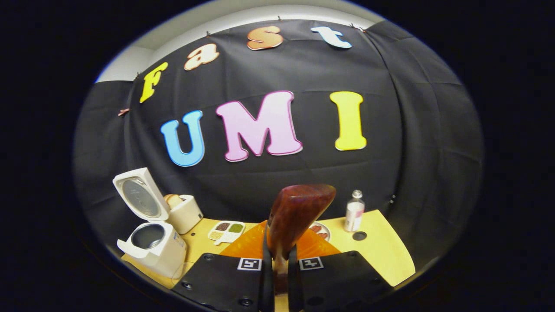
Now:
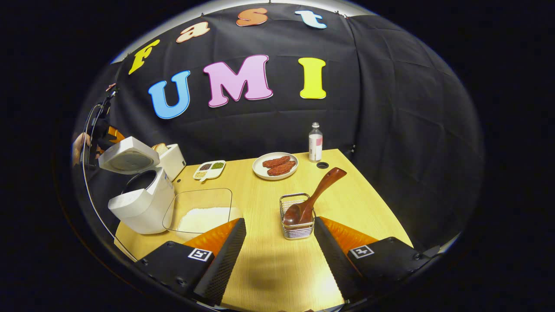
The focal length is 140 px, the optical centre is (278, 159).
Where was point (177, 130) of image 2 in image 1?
[194, 179]
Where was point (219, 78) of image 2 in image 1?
[235, 124]
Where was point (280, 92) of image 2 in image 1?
[310, 143]
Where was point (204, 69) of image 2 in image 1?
[218, 110]
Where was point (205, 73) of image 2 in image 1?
[218, 115]
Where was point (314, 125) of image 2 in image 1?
[354, 194]
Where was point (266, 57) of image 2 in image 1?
[290, 94]
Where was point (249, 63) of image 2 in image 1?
[270, 105]
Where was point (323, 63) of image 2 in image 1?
[360, 98]
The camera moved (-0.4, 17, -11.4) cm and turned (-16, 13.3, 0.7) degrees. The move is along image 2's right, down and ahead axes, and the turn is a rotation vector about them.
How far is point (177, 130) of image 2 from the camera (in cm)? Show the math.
In image 1: (194, 179)
Lens distortion: too large to triangulate
Depth by eye ~ 67.9 cm
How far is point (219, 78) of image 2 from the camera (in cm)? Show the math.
In image 1: (235, 124)
Lens distortion: too large to triangulate
Depth by eye ~ 58.7 cm
